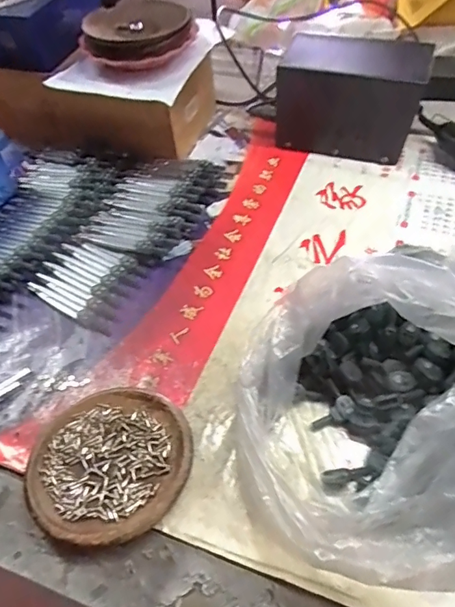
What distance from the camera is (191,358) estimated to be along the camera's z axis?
407 millimetres

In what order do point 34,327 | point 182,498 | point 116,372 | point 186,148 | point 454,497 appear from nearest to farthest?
point 454,497, point 182,498, point 116,372, point 34,327, point 186,148

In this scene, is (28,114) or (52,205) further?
(28,114)

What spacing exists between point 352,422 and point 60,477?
216mm

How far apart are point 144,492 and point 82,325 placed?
17.4 centimetres

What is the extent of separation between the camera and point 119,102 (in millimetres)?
512

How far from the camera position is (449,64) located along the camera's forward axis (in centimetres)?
63.6

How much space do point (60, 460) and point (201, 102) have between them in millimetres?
461

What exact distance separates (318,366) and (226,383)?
0.076 metres

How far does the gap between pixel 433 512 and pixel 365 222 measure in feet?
1.014

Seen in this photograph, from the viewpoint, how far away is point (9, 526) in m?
0.326

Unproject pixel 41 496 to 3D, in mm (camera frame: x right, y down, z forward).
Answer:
(-127, 133, 323)

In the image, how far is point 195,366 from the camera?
0.402 m

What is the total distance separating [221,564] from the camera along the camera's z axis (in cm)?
30.3

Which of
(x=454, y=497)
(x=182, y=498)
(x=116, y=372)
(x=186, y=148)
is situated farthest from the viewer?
(x=186, y=148)

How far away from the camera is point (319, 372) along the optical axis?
1.224 ft

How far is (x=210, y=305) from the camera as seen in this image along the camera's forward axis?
17.61 inches

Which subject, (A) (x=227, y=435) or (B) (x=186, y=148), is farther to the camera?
(B) (x=186, y=148)

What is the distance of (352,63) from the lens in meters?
0.531

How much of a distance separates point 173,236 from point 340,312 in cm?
21.3

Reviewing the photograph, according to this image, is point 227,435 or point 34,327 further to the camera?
point 34,327

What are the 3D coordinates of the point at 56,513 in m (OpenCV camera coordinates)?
(-0.116, 0.142, 0.318)

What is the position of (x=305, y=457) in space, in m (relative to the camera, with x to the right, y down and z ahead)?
(0.058, 0.113, 0.342)
